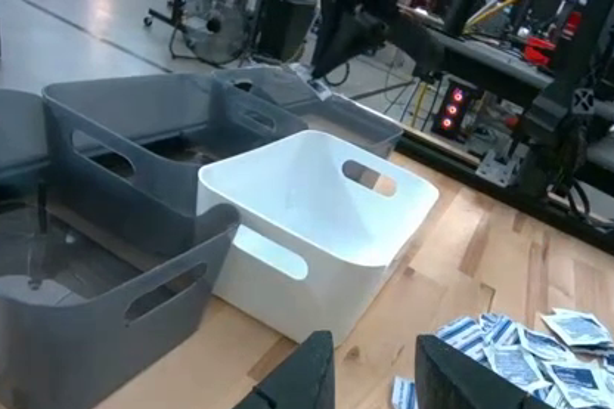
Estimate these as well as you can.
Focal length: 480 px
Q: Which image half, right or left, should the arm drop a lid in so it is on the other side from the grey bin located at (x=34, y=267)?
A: Right.
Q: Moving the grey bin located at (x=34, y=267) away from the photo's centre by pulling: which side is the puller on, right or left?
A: Left.
